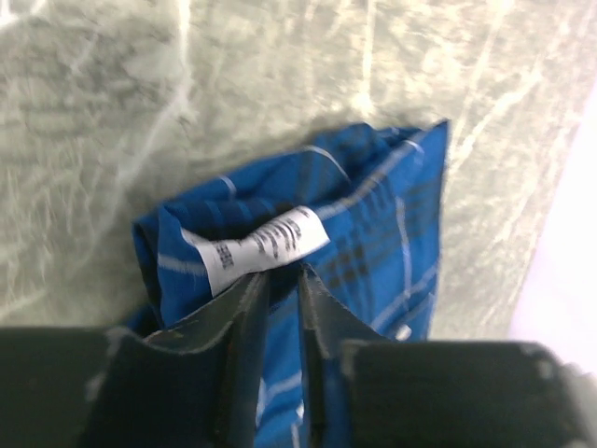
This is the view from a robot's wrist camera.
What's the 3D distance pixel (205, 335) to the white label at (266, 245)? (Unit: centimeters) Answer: About 7.2 centimeters apart.
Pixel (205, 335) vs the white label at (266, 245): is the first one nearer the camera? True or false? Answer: True.
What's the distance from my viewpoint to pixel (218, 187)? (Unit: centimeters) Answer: 15.8 centimeters, roughly.
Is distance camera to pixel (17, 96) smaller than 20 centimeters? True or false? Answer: True.
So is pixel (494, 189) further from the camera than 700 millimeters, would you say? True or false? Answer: False.
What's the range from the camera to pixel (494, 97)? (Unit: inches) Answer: It's about 12.9 inches away.
